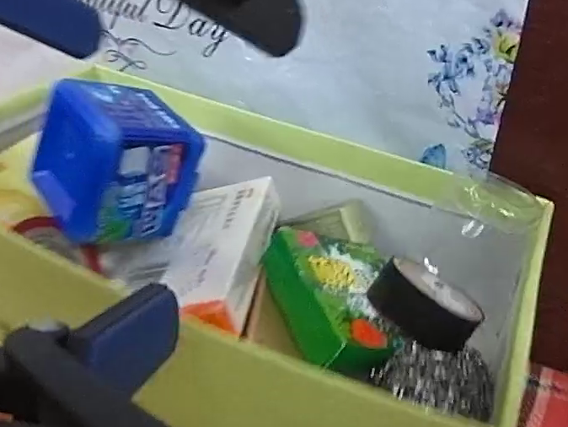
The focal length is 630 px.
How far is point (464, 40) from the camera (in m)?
0.30
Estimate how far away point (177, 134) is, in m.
0.25
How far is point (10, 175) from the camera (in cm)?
26.9
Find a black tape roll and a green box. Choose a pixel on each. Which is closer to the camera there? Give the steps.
Black tape roll: pixel (427, 307), depth ≈ 23.7 cm
Green box: pixel (249, 402), depth ≈ 18.0 cm
Depths: 18.0 < 23.7
Answer: green box
